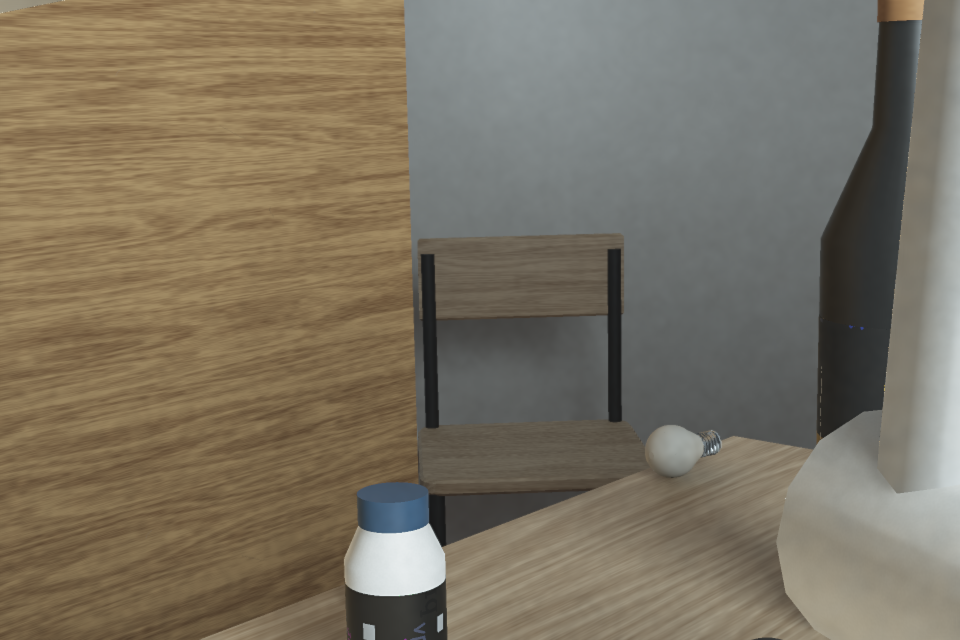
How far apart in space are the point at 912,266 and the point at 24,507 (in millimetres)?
743

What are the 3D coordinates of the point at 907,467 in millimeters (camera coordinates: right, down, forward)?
(121, 42, 393)

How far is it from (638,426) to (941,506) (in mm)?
3144

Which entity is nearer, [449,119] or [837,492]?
[837,492]

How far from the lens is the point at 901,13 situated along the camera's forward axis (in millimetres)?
611

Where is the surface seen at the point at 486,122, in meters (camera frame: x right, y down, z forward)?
(0.016, -0.477, 3.358)

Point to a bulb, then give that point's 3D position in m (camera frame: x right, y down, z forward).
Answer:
(679, 449), at (0.130, 0.084, 0.905)

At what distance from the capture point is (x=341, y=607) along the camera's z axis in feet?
2.31

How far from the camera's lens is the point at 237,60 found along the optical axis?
42.28 inches

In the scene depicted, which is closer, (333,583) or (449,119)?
(333,583)

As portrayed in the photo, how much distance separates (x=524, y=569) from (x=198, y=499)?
0.41 m

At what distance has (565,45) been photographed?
3338 millimetres

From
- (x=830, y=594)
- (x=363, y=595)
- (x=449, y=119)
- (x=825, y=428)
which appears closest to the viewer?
(x=830, y=594)

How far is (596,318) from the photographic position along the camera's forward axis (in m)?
3.45

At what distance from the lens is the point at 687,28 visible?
3347 mm

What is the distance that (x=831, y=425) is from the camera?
2.103 ft

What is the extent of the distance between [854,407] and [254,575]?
0.64m

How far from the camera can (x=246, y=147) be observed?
3.572ft
